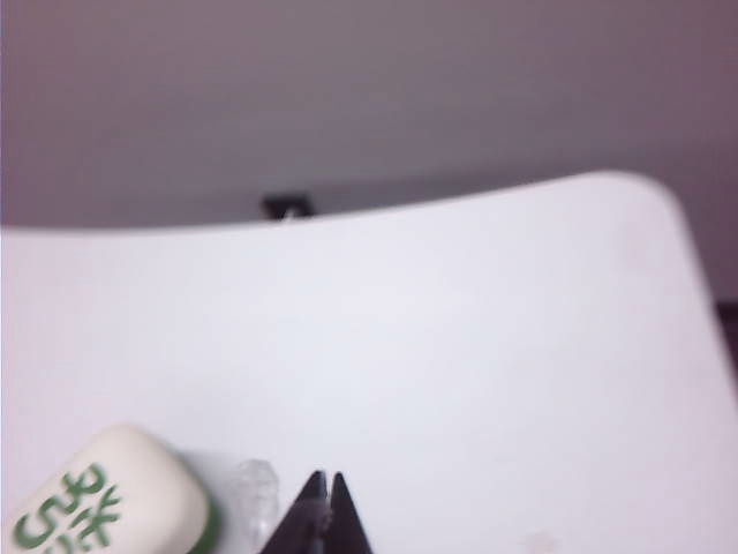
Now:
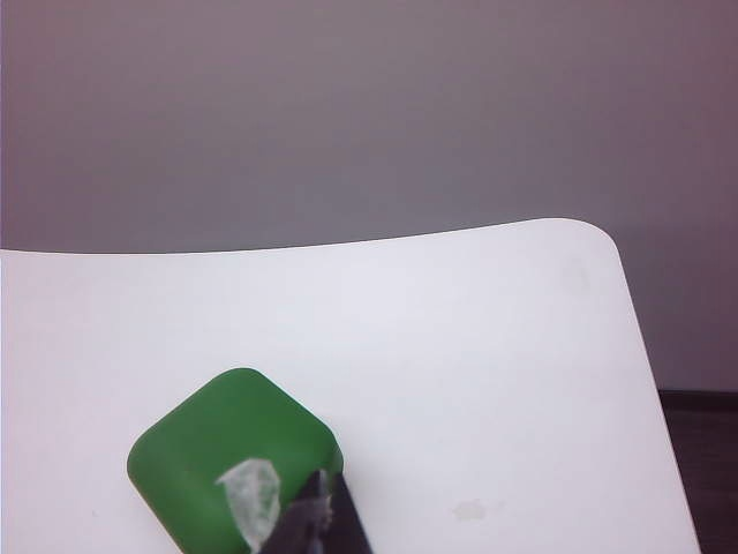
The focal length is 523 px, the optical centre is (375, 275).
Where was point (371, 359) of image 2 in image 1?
[403, 362]
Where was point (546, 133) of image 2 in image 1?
[572, 49]
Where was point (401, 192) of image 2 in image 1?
[409, 123]
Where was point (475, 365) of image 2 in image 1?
[518, 367]
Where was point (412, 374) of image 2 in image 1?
[449, 380]
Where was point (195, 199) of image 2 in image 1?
[184, 143]
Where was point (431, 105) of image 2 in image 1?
[440, 25]
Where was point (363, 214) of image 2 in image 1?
[369, 149]
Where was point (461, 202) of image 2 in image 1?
[476, 131]
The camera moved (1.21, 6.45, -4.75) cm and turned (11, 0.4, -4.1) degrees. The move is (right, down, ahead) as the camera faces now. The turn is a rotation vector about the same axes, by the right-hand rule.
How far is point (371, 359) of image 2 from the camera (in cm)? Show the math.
Same point in image 1: (403, 362)
Lens distortion: small
Corrected for the turn = (403, 362) rotated by (-11, -0.4, 4.1) degrees = (390, 472)
Disparity in y = 472 − 359 = 113 px
Pixels from centre = 472 − 275 = 197 px
Depth = (focal length × move down − pixels from centre × move ahead) / disparity = (523 × 6.45 − 197 × (-4.75)) / 113 = (3373.35 − (-935.75)) / 113 = 4309.1 / 113 = 38.1 cm
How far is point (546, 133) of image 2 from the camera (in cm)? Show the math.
Same point in image 1: (572, 49)
Lens distortion: small
Corrected for the turn = (572, 49) rotated by (-11, -0.4, 4.1) degrees = (568, 174)
Disparity in y = 174 − 133 = 41 px
Pixels from centre = 174 − 275 = -101 px
Depth = (focal length × move down − pixels from centre × move ahead) / disparity = (523 × 6.45 − (-101) × (-4.75)) / 41 = (3373.35 − 479.75) / 41 = 2893.6 / 41 = 70.6 cm
